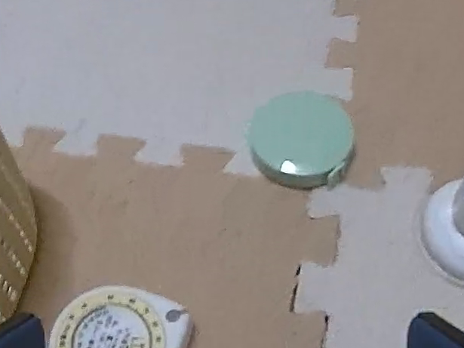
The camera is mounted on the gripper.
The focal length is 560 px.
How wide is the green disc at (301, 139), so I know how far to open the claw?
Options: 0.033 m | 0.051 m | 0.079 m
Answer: 0.051 m
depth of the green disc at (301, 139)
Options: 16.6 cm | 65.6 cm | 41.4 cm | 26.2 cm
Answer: 26.2 cm
